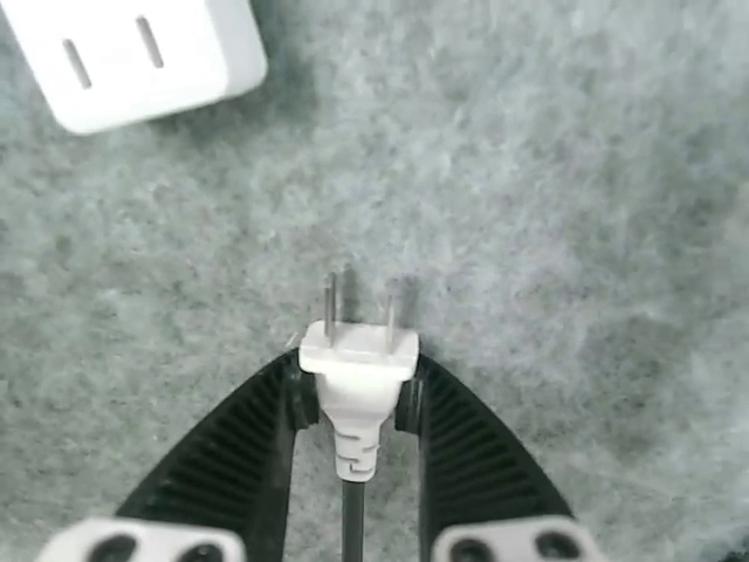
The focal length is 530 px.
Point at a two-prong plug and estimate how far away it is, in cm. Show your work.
Position in the image: (357, 351)
Edge pixels: (302, 369), (394, 406)
Size in the image = √((394 − 302)² + (406 − 369)²) = 99 px
Real size ≈ 2.1 cm
Depth = focal length × real size / size in the image = 530 × 2.1 / 99 = 11.2 cm
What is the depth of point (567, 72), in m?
0.091
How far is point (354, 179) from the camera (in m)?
0.101
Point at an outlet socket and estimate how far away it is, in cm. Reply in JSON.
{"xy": [135, 53], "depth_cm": 7.3}
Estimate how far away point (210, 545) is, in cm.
7.1
